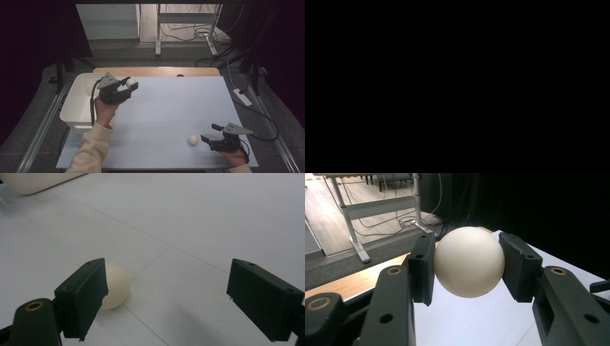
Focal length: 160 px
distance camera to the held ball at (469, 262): 0.09 m
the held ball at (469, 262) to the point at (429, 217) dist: 2.39 m
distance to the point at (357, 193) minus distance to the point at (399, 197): 1.31 m
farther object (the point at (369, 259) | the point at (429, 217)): The point at (429, 217)
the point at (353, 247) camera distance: 1.64 m
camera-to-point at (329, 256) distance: 1.48 m
